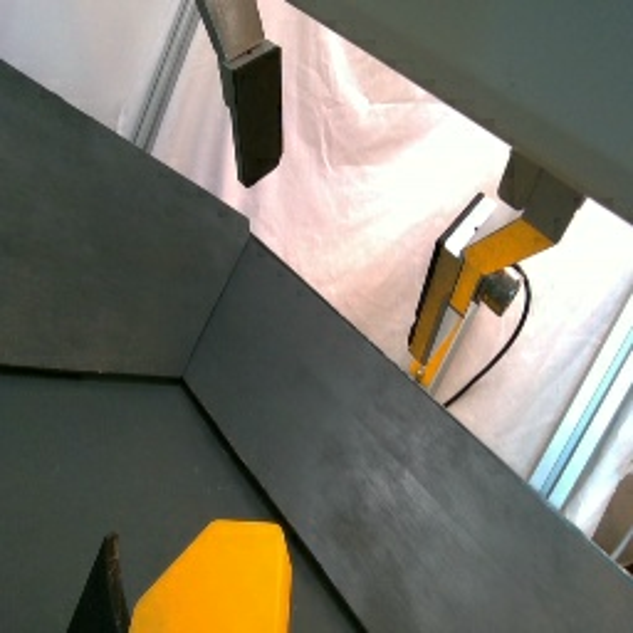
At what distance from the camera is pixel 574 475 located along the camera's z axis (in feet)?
1.398

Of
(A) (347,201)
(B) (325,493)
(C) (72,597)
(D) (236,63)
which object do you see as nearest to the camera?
(D) (236,63)

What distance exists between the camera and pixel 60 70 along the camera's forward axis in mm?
789

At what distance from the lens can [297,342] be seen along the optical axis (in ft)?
1.641

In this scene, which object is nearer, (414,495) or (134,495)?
(134,495)

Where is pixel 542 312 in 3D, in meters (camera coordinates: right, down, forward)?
(0.302, -0.006, 0.497)

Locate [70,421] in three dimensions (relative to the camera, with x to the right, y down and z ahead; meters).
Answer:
(-0.200, 0.064, 0.322)

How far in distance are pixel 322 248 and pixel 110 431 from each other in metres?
0.418

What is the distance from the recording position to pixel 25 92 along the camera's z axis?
35.2cm

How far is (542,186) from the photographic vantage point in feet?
0.284

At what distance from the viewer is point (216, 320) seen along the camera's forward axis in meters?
0.520

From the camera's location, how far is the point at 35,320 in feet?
1.102

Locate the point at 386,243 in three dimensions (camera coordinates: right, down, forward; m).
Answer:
(0.120, -0.087, 0.597)

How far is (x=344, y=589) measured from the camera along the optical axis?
0.345 meters

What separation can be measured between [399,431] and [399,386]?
0.154 ft

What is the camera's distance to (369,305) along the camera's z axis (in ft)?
1.938

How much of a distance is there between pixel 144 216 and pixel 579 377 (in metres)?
0.542

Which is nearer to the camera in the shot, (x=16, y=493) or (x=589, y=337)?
(x=16, y=493)

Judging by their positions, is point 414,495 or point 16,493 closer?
point 16,493

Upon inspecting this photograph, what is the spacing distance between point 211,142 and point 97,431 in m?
0.613

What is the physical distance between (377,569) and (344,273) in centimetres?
35.3

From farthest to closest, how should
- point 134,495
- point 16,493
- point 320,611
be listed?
point 320,611 > point 134,495 > point 16,493

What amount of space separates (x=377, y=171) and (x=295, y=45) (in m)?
0.289
